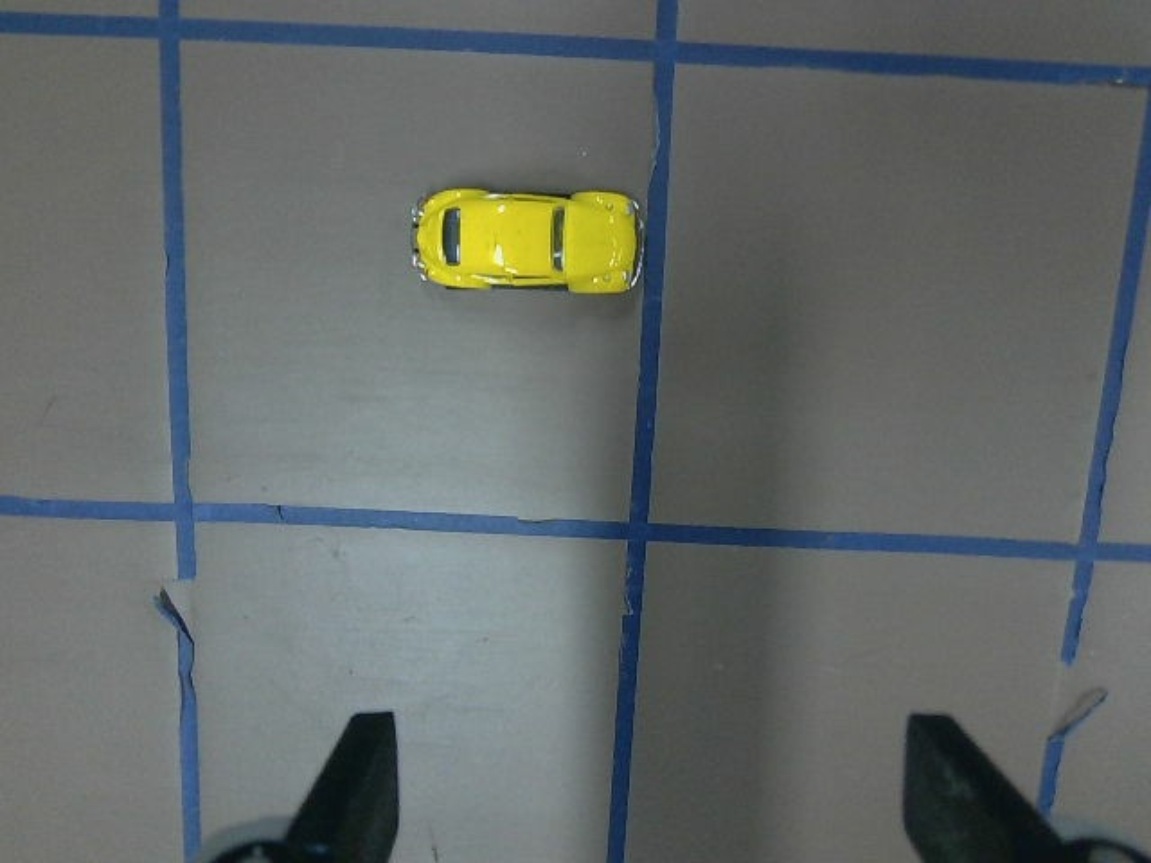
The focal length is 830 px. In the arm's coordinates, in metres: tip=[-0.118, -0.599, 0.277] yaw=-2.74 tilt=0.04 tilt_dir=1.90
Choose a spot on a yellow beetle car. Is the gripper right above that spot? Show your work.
Yellow beetle car: at (526, 238)
Going straight down, the gripper lands at: (605, 463)
Gap right in the picture ≈ -0.038 m
Gap up in the picture ≈ 0.114 m
Picture right, in the arm's axes = (cos(yaw), sin(yaw)) = (cos(-2.74), sin(-2.74)) = (-0.920, -0.391)
Picture up, in the arm's axes = (-sin(yaw), cos(yaw)) = (0.391, -0.920)
Move = gap right · picture right + gap up · picture up = -0.038 · (-0.920, -0.391) + 0.114 · (0.391, -0.920) = (0.080, -0.090) m
Goal = tip + move = (-0.118, -0.599) + (0.080, -0.090) = (-0.038, -0.689) m
Length of the move = √(0.080² + (-0.090)²) = 0.120 m
Lined up (within 0.02 m)? 0.120 ≥ 0.02, so no
